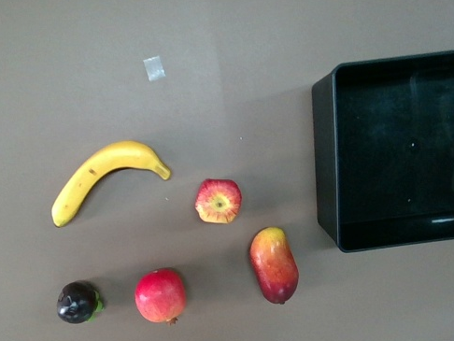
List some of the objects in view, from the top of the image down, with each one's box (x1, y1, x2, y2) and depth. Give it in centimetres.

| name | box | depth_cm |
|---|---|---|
| yellow banana | [51, 140, 171, 227] | 51.0 |
| red apple | [195, 178, 242, 223] | 50.3 |
| red apple | [249, 227, 299, 304] | 53.8 |
| red apple | [135, 269, 186, 324] | 53.1 |

